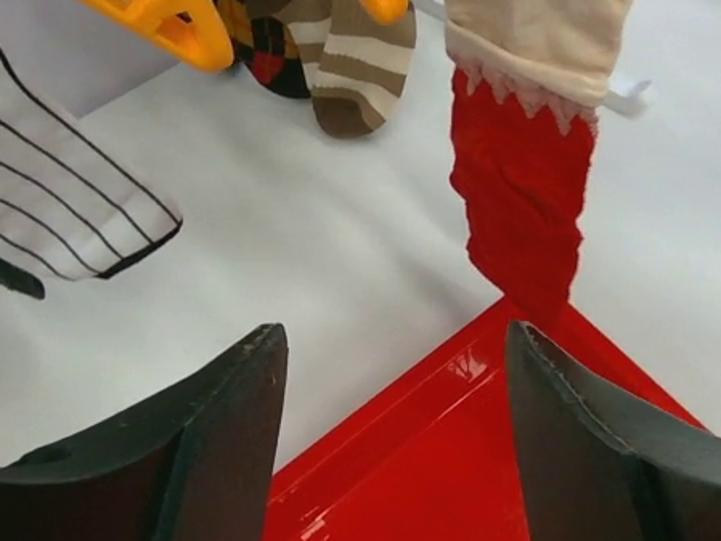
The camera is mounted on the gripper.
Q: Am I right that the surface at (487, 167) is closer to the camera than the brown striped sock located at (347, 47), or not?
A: yes
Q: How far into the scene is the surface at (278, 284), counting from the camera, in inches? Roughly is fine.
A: 21 in
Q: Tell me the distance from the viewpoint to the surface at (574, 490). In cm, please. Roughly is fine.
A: 9 cm
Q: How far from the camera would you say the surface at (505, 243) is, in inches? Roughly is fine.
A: 13 in
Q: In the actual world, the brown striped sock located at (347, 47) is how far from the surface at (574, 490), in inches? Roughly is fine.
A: 20 in
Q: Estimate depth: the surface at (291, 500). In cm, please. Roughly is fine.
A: 37 cm
